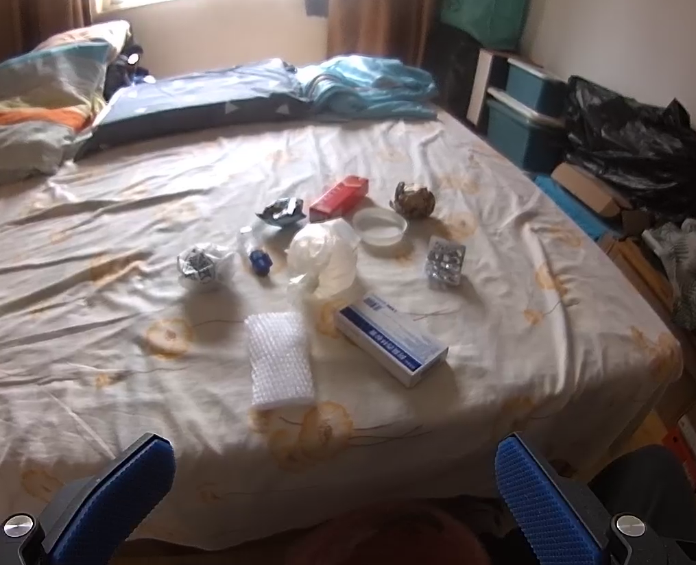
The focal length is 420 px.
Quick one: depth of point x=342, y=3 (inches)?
75.1 inches

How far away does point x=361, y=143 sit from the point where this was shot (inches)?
39.7 inches

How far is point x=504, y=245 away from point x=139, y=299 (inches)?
23.5 inches

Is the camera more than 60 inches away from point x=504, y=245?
no

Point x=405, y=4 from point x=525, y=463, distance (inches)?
99.4 inches

